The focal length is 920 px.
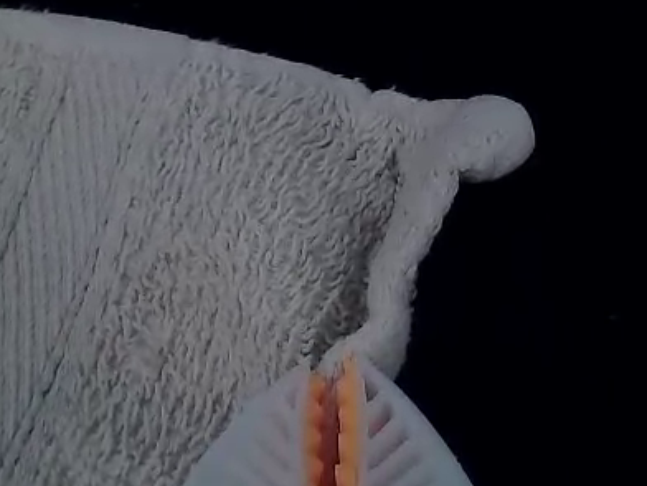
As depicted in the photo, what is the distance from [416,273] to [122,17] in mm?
68

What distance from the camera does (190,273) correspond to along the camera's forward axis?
0.13m

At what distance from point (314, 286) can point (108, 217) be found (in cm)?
3.5

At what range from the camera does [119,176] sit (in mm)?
141

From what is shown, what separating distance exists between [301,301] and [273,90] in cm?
3.3

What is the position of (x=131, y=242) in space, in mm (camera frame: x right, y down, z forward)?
(-29, 0, 138)

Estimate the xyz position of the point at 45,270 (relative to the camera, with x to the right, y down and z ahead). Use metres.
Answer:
(-0.044, 0.004, 0.139)

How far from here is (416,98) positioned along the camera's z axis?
0.13m

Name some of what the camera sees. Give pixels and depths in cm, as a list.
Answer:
- side hem (395,271): 12.2 cm

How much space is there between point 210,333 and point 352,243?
24mm

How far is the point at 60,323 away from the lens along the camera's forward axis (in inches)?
5.34

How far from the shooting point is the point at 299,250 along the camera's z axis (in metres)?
0.13

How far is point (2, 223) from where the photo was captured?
0.464 feet

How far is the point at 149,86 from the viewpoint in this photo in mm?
143

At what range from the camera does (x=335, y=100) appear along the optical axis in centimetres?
13.5
